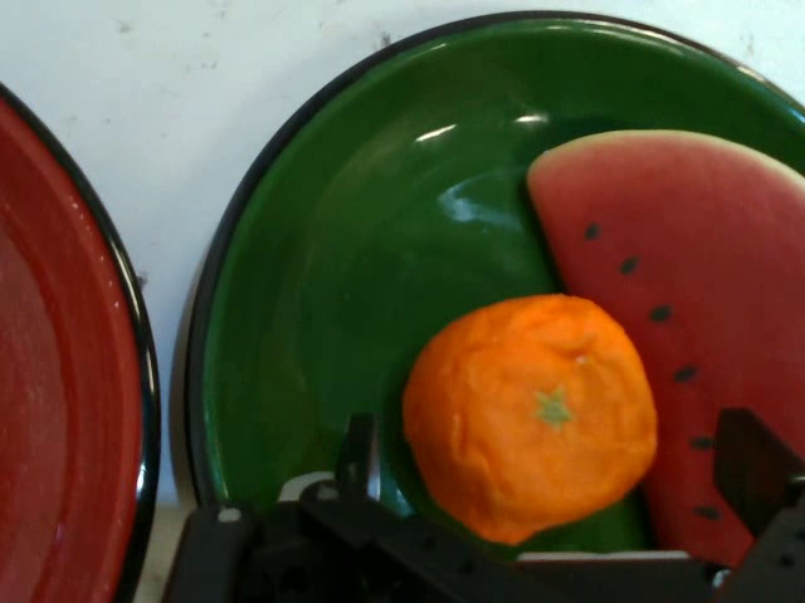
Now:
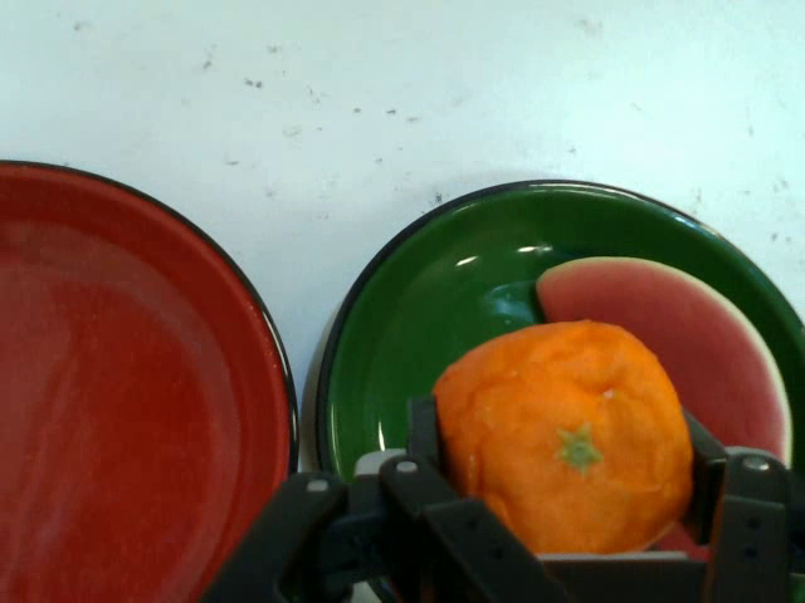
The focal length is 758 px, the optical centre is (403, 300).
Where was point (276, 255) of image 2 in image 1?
[135, 124]
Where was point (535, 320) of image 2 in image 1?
[524, 229]
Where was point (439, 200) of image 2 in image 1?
[385, 42]
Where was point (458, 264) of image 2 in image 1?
[410, 142]
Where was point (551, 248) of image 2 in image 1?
[551, 114]
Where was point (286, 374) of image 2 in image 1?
[137, 315]
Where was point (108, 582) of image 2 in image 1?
out of view
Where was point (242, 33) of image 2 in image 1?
out of view
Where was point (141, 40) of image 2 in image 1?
out of view
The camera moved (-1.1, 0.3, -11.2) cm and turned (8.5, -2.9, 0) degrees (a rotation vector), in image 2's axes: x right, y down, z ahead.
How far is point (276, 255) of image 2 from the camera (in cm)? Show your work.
Same point in image 1: (135, 124)
Lens distortion: small
Without the rotation = (135, 124) rotated by (-8.5, 2.9, 0) degrees = (183, 241)
Parallax in x = 183 - 276 = -93 px
Pixels from centre = 183 - 403 = -220 px
Depth = (focal length × move right - pixels from centre × move ahead) / parallax = (758 × (-1.1) - (-220) × (-11.2)) / (-93) = (-833.8 - 2464) / (-93) = -3297.8 / (-93) = 35.5 cm
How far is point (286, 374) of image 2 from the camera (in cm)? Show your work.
Same point in image 1: (137, 315)
Lens distortion: small
Without the rotation = (137, 315) rotated by (-8.5, 2.9, 0) degrees = (176, 428)
Parallax in x = 176 - 286 = -110 px
Pixels from centre = 176 - 403 = -227 px
Depth = (focal length × move right - pixels from centre × move ahead) / parallax = (758 × (-1.1) - (-227) × (-11.2)) / (-110) = (-833.8 - 2542.4) / (-110) = -3376.2 / (-110) = 30.7 cm
